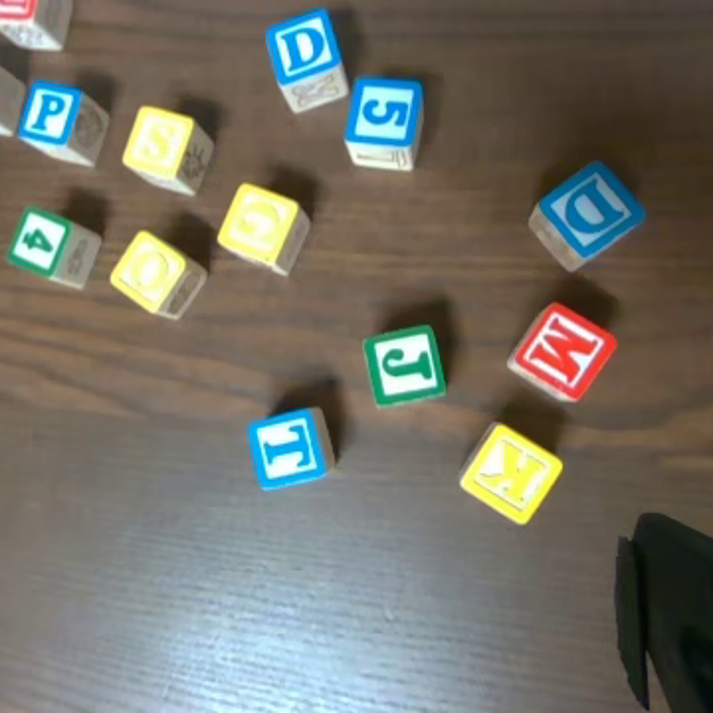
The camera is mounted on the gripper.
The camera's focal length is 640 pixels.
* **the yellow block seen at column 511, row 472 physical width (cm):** 3.2
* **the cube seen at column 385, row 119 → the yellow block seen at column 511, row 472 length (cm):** 15.9
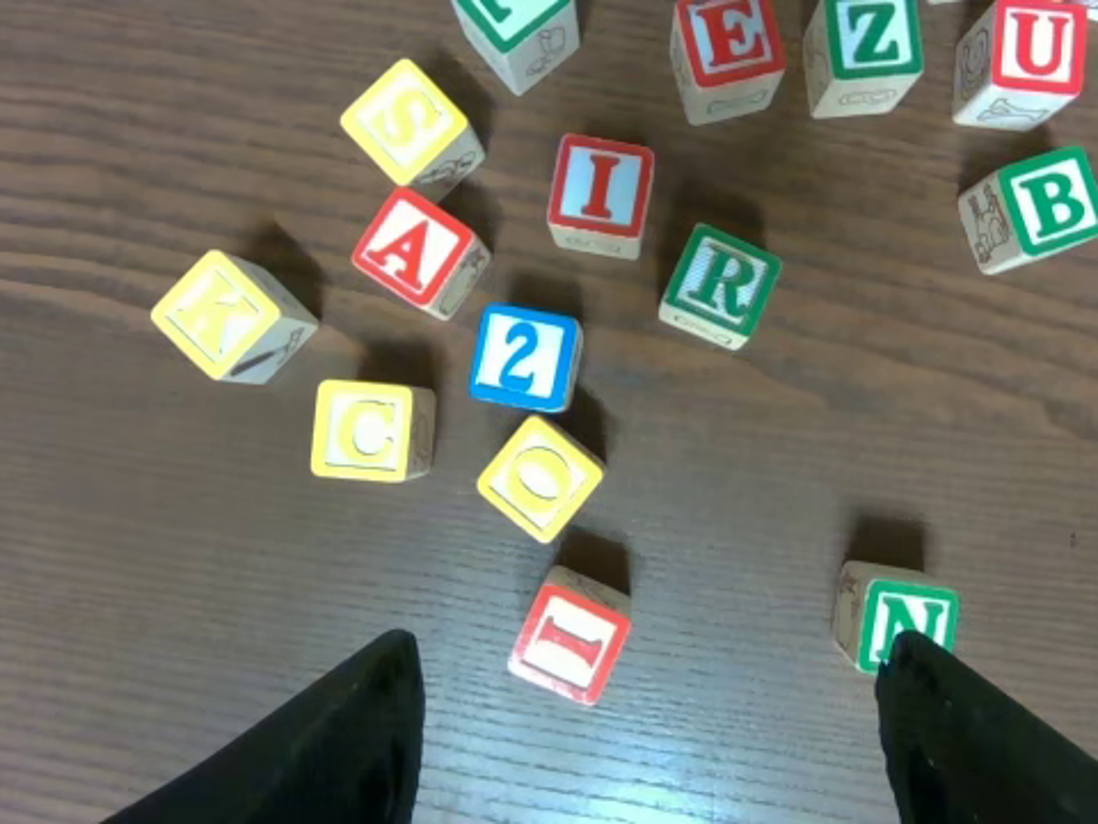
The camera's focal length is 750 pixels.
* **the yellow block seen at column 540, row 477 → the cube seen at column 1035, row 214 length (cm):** 17.7
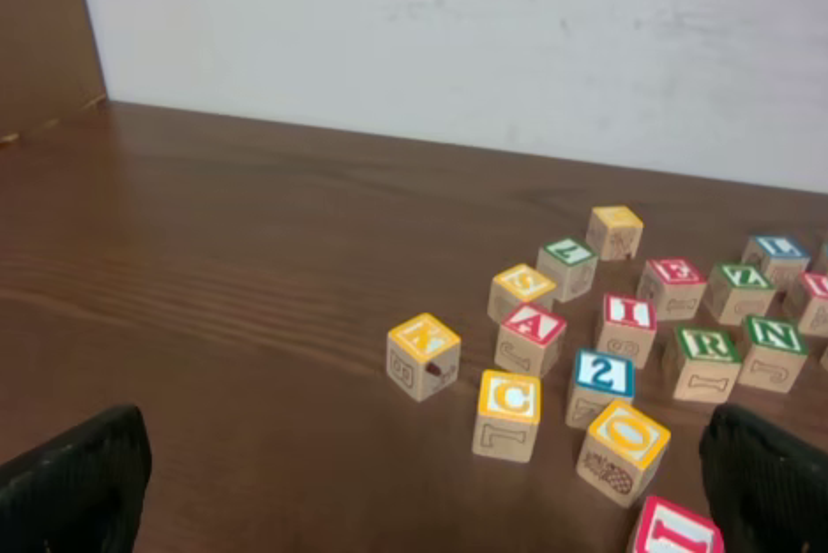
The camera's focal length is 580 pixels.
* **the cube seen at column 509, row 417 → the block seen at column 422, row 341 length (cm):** 6.4
